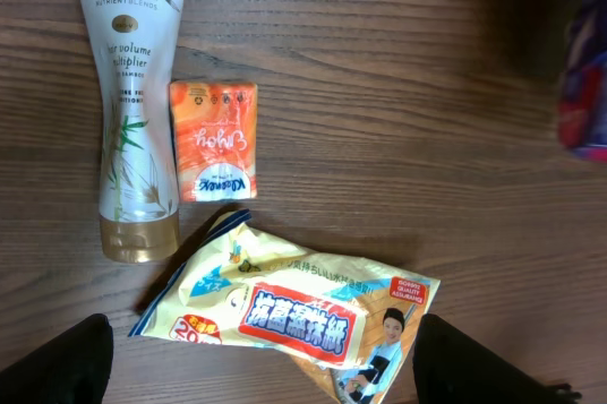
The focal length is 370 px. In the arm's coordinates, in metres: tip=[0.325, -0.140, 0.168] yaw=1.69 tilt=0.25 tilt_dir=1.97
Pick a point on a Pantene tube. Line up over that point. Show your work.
Pantene tube: pixel (131, 24)
Going straight down, the gripper lands at: (197, 169)
Gap right in the picture ≈ -0.029 m
Gap up in the picture ≈ 0.080 m
Picture right, in the arm's axes = (cos(yaw), sin(yaw)) = (cos(1.69), sin(1.69)) = (-0.119, 0.993)
Picture up, in the arm's axes = (-sin(yaw), cos(yaw)) = (-0.993, -0.119)
Move = gap right · picture right + gap up · picture up = -0.029 · (-0.119, 0.993) + 0.080 · (-0.993, -0.119) = (-0.076, -0.038) m
Target = tip + move = (0.325, -0.140) + (-0.076, -0.038) = (0.249, -0.178) m
Distance to move = √((-0.076)² + (-0.038)²) = 0.085 m
Lined up to begin with (within 0.02 m)? 0.085 ≥ 0.02, so no
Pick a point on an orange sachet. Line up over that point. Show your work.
Orange sachet: pixel (214, 108)
Going straight down, the gripper lands at: (197, 169)
Gap right in the picture ≈ 0.012 m
Gap up in the picture ≈ 0.038 m
Picture right, in the arm's axes = (cos(yaw), sin(yaw)) = (cos(1.69), sin(1.69)) = (-0.119, 0.993)
Picture up, in the arm's axes = (-sin(yaw), cos(yaw)) = (-0.993, -0.119)
Move = gap right · picture right + gap up · picture up = 0.012 · (-0.119, 0.993) + 0.038 · (-0.993, -0.119) = (-0.039, 0.007) m
Target = tip + move = (0.325, -0.140) + (-0.039, 0.007) = (0.286, -0.133) m
Distance to move = √((-0.039)² + 0.007²) = 0.040 m
Lined up to begin with (within 0.02 m)? 0.040 ≥ 0.02, so no
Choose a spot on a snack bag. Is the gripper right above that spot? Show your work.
Snack bag: pixel (262, 293)
Going straight down, the gripper lands at: (197, 169)
Gap right in the picture ≈ 0.042 m
Gap up in the picture ≈ -0.096 m
Picture right, in the arm's axes = (cos(yaw), sin(yaw)) = (cos(1.69), sin(1.69)) = (-0.119, 0.993)
Picture up, in the arm's axes = (-sin(yaw), cos(yaw)) = (-0.993, -0.119)
Move = gap right · picture right + gap up · picture up = 0.042 · (-0.119, 0.993) + (-0.096) · (-0.993, -0.119) = (0.090, 0.053) m
Target = tip + move = (0.325, -0.140) + (0.090, 0.053) = (0.415, -0.087) m
Distance to move = √(0.090² + 0.053²) = 0.104 m
Lined up (within 0.02 m)? 0.104 ≥ 0.02, so no
